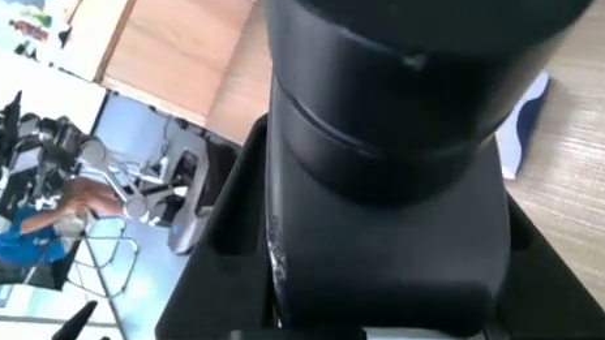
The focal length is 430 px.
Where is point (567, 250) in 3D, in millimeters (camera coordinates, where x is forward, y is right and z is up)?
(356, 223, -68)

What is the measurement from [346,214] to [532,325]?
0.04m

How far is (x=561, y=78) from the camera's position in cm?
40.7

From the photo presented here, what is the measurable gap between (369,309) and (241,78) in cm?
90.0

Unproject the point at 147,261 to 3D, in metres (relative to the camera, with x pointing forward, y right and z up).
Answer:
(2.692, -0.953, -0.561)

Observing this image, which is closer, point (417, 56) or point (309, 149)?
point (417, 56)

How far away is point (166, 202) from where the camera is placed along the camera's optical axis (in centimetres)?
212.3

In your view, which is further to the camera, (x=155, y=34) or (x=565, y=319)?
(x=155, y=34)

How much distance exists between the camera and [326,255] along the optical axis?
6.8 centimetres

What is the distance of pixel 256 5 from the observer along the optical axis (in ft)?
3.18

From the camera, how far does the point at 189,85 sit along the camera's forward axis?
97.1 cm

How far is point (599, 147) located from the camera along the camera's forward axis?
14.24 inches

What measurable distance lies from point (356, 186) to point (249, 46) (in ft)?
3.08

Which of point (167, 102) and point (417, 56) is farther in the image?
point (167, 102)

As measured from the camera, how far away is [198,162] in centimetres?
215.0

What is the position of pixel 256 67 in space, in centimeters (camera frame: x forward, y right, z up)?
(90.6, -9.8, 22.1)

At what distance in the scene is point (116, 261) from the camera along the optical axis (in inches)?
120.23

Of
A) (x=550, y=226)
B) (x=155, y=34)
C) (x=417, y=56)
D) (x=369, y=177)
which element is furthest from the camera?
(x=155, y=34)

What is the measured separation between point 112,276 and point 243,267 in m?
3.29

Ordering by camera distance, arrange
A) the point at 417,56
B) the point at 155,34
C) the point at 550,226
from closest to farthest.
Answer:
the point at 417,56 < the point at 550,226 < the point at 155,34

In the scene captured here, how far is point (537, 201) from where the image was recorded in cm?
38.5

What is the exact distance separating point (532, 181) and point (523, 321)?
1.205ft

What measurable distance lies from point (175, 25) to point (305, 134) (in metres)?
0.95
